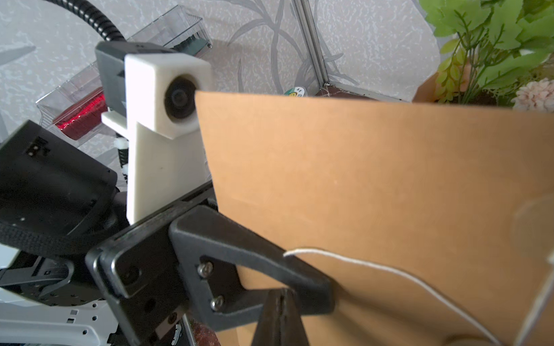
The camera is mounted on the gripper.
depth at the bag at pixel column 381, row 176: 68 mm
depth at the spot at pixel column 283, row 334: 71 mm
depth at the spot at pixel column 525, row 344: 66 mm
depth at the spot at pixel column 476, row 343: 73 mm
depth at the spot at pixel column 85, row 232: 156 mm
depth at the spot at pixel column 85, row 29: 446 mm
